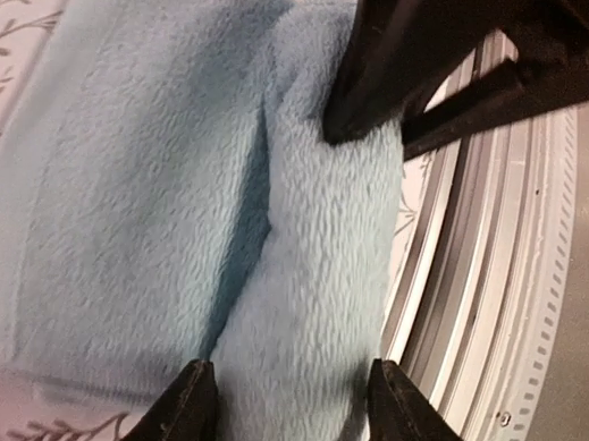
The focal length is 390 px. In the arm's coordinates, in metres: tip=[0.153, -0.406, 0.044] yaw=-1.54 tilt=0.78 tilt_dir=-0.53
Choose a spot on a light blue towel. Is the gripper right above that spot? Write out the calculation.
Light blue towel: pixel (170, 219)
Spot straight below the gripper: (292, 378)
Error right in the picture ≈ -0.028 m
Error up in the picture ≈ 0.045 m
Picture right, in the arm's axes = (cos(yaw), sin(yaw)) = (cos(-1.54), sin(-1.54)) = (0.031, -1.000)
Picture up, in the arm's axes = (-sin(yaw), cos(yaw)) = (1.000, 0.031)
Move = error right * picture right + error up * picture up = -0.028 * (0.031, -1.000) + 0.045 * (1.000, 0.031) = (0.044, 0.029) m
Target = tip + move = (0.153, -0.406) + (0.044, 0.029) = (0.197, -0.377) m
Distance to move = sqrt(0.044^2 + 0.029^2) = 0.053 m
Lined up (within 0.02 m)? 0.053 >= 0.02, so no
